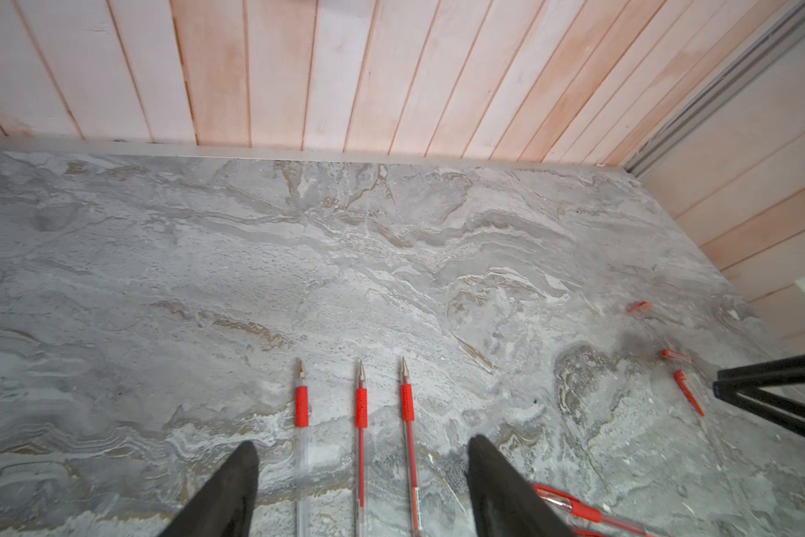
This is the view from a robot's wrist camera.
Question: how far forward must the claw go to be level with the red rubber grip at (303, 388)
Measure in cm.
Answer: About 12.3 centimeters

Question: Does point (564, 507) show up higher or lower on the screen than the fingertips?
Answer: Lower

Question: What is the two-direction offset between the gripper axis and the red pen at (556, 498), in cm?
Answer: 16.8 centimeters right, then 19.2 centimeters down

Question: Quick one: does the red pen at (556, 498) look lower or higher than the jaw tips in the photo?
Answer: Lower

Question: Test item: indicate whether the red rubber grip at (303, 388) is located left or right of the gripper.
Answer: Left

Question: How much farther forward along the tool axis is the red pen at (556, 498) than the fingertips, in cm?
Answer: About 9.2 centimeters

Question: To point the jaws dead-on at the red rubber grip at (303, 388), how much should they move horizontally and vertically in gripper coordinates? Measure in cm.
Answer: 5.0 centimeters left, then 10.3 centimeters down

